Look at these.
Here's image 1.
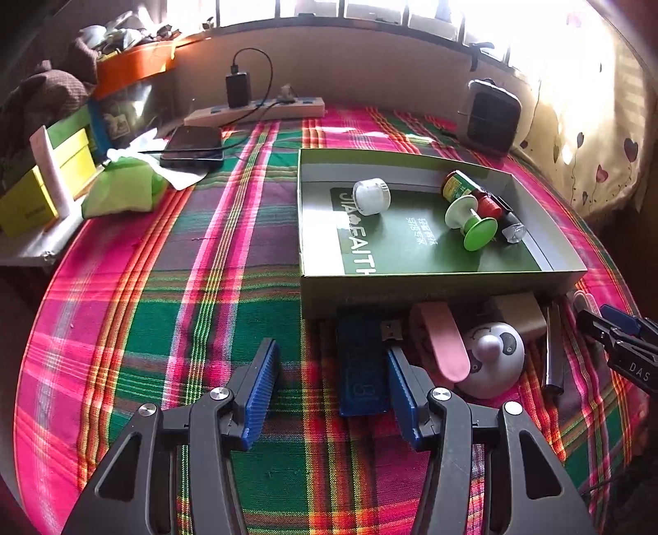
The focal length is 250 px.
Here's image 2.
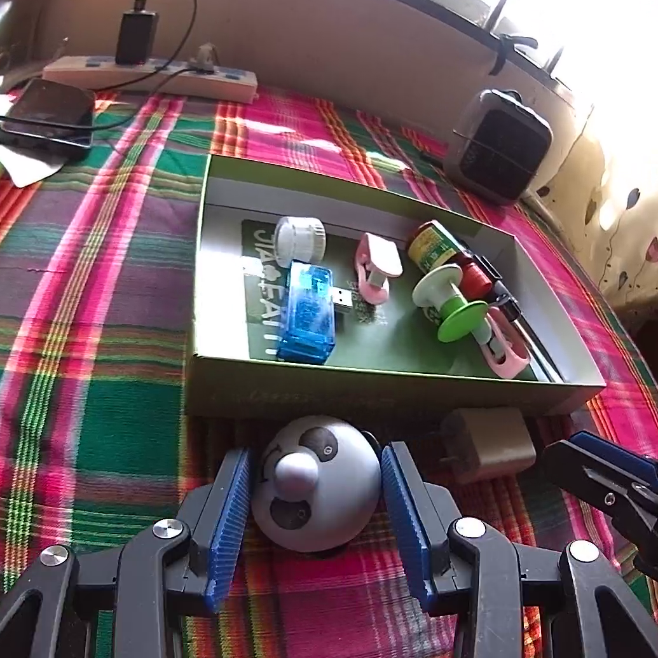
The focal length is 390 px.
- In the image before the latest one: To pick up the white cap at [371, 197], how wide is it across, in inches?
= 1.1
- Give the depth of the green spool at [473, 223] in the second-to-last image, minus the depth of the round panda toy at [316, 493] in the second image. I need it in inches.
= 2.3
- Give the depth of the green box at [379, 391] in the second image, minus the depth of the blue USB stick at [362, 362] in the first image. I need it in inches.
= 1.1
